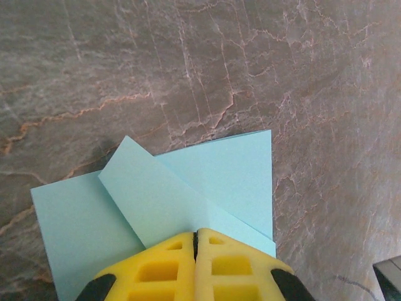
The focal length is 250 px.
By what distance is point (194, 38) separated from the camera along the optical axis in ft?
0.30

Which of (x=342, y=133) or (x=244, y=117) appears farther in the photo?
(x=342, y=133)

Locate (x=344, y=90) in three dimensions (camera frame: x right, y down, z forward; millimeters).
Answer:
(121, -50, 201)

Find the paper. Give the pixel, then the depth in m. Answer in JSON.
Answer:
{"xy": [213, 176], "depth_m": 0.099}

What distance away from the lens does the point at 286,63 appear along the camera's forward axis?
5.37 inches

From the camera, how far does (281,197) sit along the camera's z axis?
141 millimetres

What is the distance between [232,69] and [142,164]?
2.34 inches

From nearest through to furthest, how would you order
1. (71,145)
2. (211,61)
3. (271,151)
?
(71,145)
(211,61)
(271,151)

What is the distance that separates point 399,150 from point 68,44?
0.47 metres

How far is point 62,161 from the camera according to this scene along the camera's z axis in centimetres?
6.3

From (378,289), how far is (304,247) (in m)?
0.27

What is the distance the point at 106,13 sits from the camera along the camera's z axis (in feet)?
0.23

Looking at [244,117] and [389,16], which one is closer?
[244,117]

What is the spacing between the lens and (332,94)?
185 mm

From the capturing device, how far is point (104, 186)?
0.07m

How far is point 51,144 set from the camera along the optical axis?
6.2 centimetres

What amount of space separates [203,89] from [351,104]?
0.18 metres

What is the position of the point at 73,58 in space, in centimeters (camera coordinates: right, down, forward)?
(-3.2, -2.4, 6.4)
